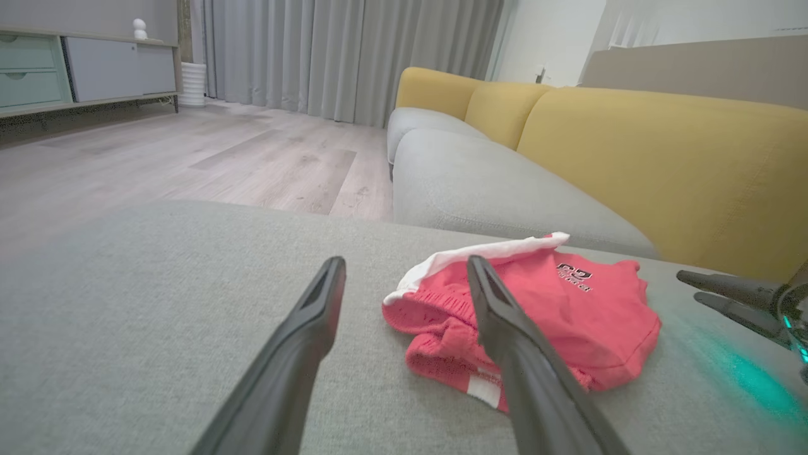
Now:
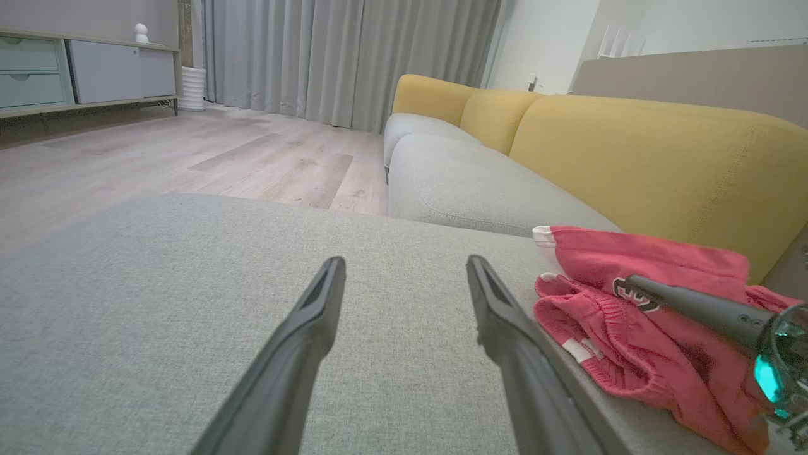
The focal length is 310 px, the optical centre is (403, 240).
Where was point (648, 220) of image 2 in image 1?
[669, 220]
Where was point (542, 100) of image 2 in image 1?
[551, 92]
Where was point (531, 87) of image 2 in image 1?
[539, 79]
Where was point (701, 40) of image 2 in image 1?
[718, 29]
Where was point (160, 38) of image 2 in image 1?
[159, 34]
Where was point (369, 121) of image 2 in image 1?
[372, 116]
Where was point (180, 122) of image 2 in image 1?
[180, 119]
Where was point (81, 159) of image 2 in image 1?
[79, 159]
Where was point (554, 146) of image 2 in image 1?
[565, 141]
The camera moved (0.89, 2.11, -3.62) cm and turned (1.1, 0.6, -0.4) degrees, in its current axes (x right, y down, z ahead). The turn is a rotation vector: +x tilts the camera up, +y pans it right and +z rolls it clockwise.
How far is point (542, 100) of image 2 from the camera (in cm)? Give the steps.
In image 1: (551, 92)
Lens distortion: small
With the camera's turn undone = (551, 92) rotated by (-1.1, -0.6, 0.4) degrees = (547, 101)
Parallax in x = 547 - 542 = 5 px, too small to triangulate
Depth: about 147.7 cm
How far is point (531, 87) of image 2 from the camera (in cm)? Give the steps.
In image 1: (539, 79)
Lens distortion: small
With the camera's turn undone = (539, 79) rotated by (-1.1, -0.6, 0.4) degrees = (535, 88)
Parallax in x = 535 - 531 = 4 px, too small to triangulate
Depth: about 218.3 cm
